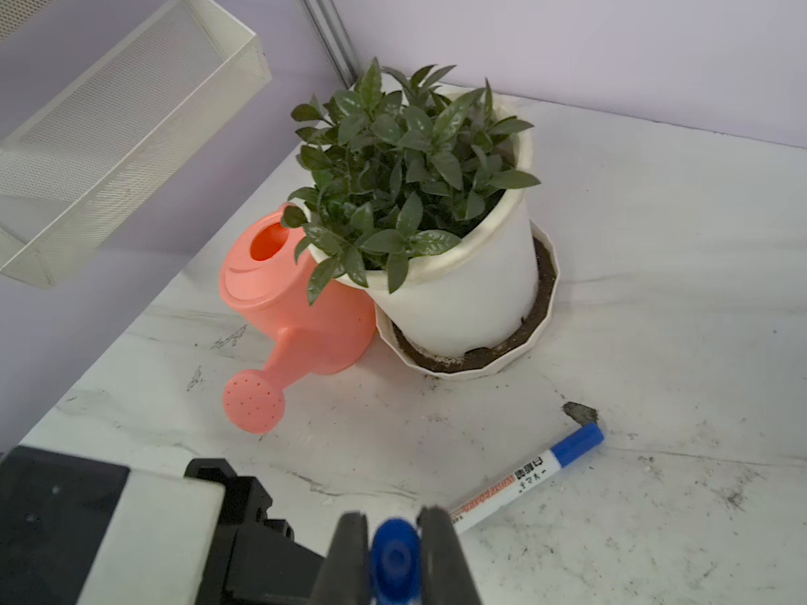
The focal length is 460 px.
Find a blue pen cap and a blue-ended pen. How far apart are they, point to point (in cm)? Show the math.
Blue pen cap: at (585, 438), depth ≈ 30.2 cm
Blue-ended pen: at (544, 466), depth ≈ 30.2 cm
Difference in the image plane ≈ 3.2 cm
Depth difference = 30.2 - 30.2 = 0.0 cm
Straight-line distance = √(difference in the image plane² + depth difference²) = √(3.2² + 0.0²) = 3.2 cm
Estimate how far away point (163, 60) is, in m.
0.527
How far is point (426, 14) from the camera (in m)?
0.544
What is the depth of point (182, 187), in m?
0.637
